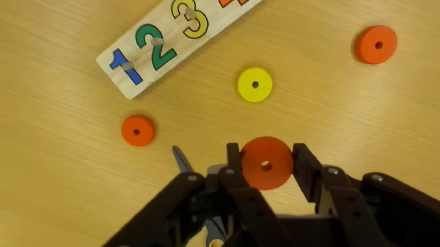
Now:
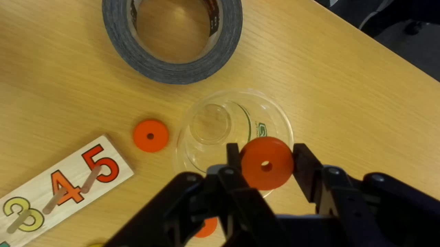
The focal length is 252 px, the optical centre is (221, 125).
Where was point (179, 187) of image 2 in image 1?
on the gripper
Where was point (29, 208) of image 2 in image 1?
[195, 9]
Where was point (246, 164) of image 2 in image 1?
moved
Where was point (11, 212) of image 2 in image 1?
[178, 13]
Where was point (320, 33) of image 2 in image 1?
out of view
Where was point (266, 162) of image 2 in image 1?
moved
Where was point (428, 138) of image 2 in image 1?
out of view
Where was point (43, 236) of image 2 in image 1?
[204, 54]
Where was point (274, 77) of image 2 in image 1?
out of view
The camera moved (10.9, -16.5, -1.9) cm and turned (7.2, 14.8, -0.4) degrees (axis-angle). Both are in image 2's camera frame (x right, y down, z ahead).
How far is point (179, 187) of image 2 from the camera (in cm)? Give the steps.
In image 1: it moves with the camera, so can't triangulate
Depth ~ 11.1 cm
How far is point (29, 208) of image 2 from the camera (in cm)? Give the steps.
In image 1: (195, 9)
Lens distortion: small
Corrected for the turn = (195, 9) rotated by (-7.2, -14.8, 0.4) degrees = (130, 39)
Parallax in y = 39 - 208 = -169 px
Pixels from centre = 39 - 125 = -86 px
Depth = (focal length * move down - pixels from centre * move ahead) / parallax = (252 * (-16.5) - (-86) * (-1.9)) / (-169) = (-4158 - 163.4) / (-169) = -4321.4 / (-169) = 25.6 cm
